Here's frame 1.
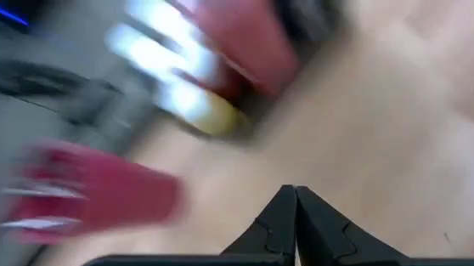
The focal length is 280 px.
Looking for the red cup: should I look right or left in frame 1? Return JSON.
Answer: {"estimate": "left"}
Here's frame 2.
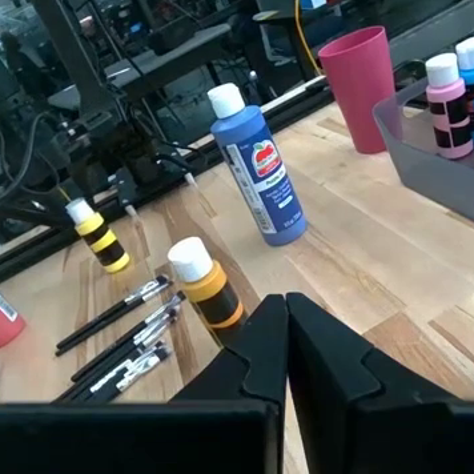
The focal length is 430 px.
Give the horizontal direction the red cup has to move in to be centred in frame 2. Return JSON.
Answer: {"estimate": "left"}
